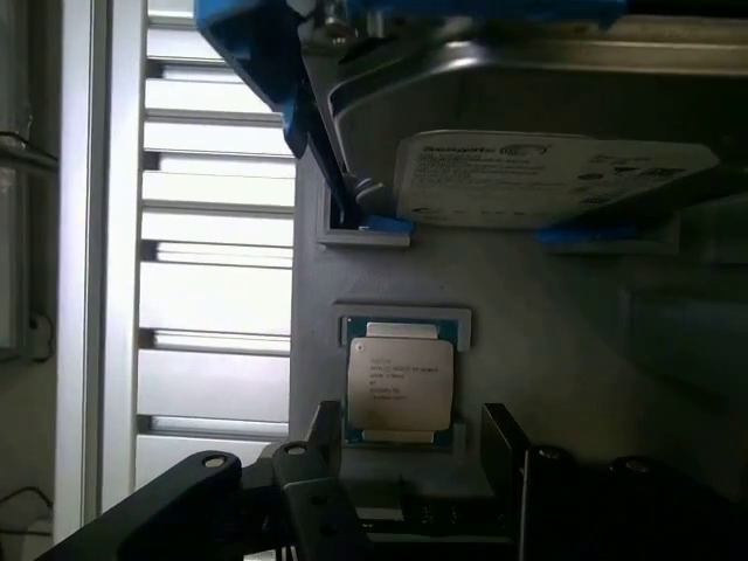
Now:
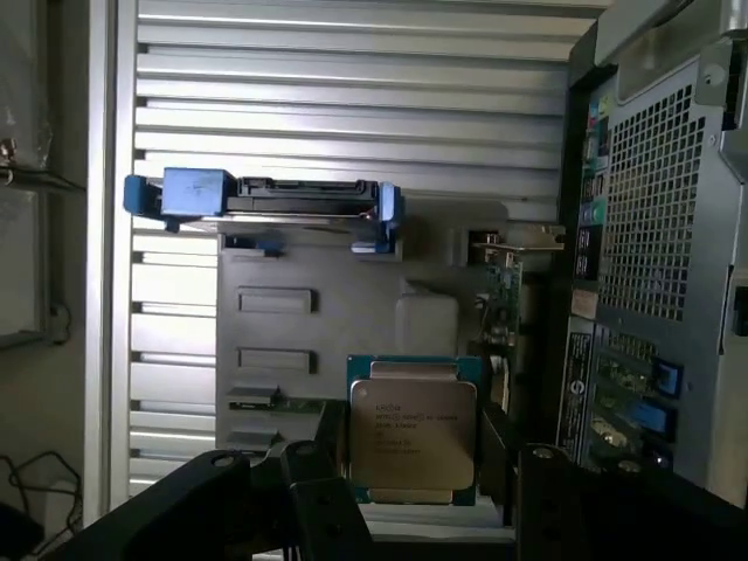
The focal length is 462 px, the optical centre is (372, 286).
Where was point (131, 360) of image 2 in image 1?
[137, 429]
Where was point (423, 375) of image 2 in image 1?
moved
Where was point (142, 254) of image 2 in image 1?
[156, 245]
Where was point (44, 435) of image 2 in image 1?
[22, 468]
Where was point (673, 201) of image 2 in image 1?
out of view
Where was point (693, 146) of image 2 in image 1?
out of view
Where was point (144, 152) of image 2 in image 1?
[162, 67]
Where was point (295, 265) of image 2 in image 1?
[434, 264]
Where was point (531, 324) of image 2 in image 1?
out of view
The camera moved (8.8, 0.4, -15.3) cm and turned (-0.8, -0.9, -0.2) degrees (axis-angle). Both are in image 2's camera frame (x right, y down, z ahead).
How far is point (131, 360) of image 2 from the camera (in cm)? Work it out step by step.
Match in image 1: (137, 429)
Lens distortion: small
With the camera's turn undone = (137, 429) rotated by (0.8, 0.9, 0.2) degrees = (147, 420)
Shift in y = 420 − 360 = 60 px
Pixels from centre = 420 − 286 = 134 px
Depth = (focal length × move down − pixels from centre × move ahead) ÷ shift = (462 × 0.4 − 134 × (-15.3)) ÷ 60 = (184.8 − (-2050.2)) ÷ 60 = 2235 ÷ 60 = 37.2 cm
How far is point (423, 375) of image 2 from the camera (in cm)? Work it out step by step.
Match in image 1: it moved, so can't triangulate
Estimated depth ≈ 13.9 cm
